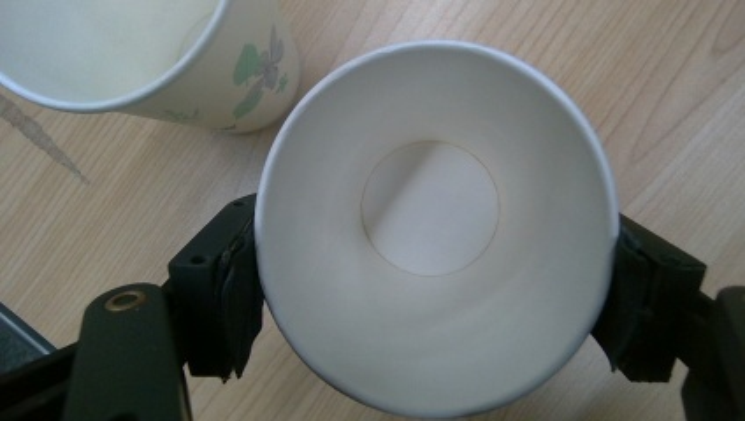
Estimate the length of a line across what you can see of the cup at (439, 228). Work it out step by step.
True size ~ 7.5 cm
Opposite edges: (257, 228), (617, 228)
Apparent size = 617 - 257 = 360 px
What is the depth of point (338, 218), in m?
0.12
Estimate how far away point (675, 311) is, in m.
0.07
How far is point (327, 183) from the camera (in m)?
0.11
